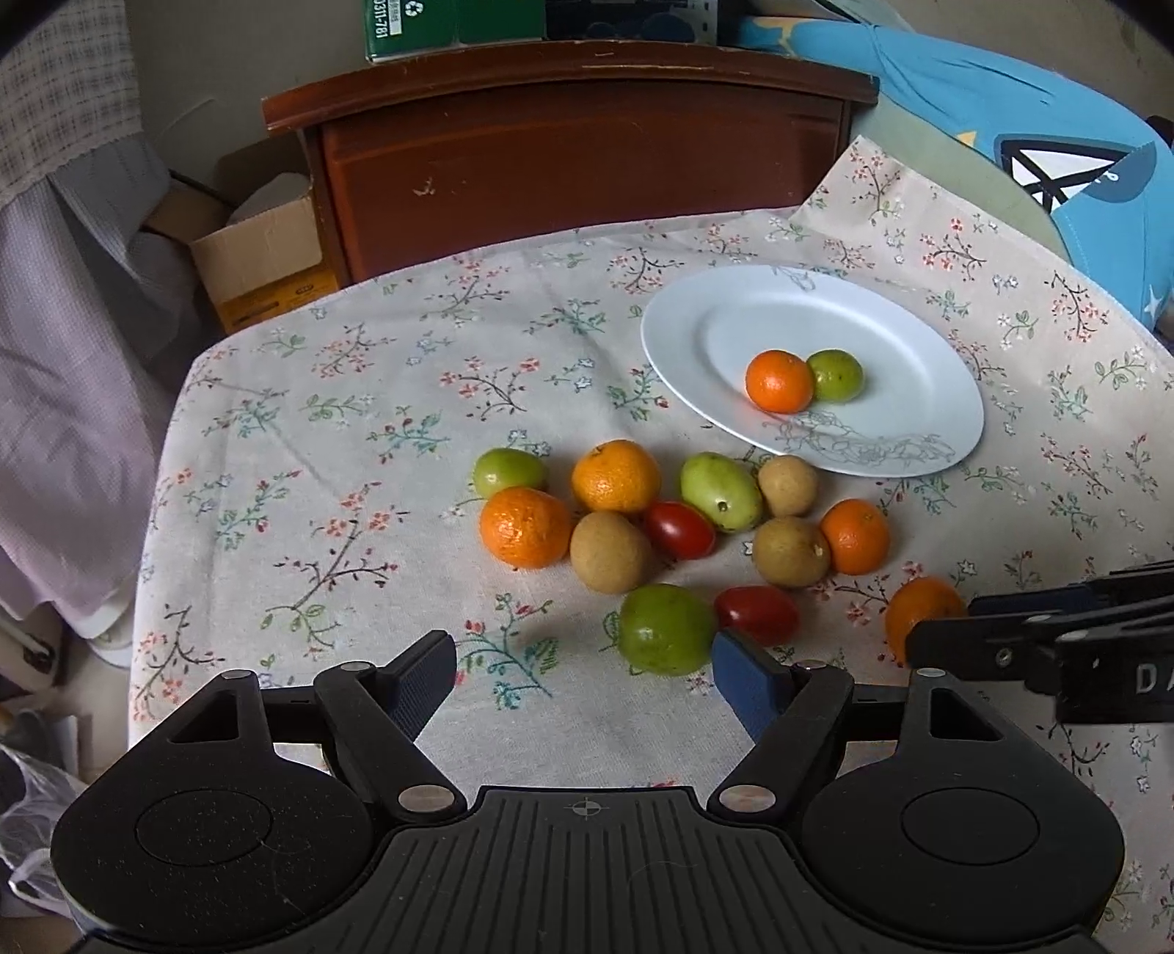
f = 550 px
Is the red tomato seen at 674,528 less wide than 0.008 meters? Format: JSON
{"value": false}
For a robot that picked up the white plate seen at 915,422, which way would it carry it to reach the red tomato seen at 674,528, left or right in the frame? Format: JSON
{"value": "left"}
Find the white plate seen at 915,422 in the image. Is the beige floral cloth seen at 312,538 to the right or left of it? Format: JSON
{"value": "left"}
